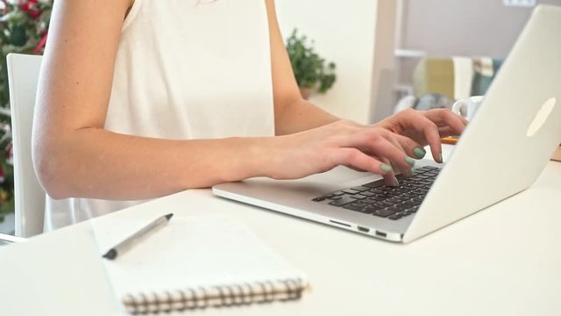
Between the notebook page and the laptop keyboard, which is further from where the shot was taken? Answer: laptop keyboard
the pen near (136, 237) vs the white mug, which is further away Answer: white mug
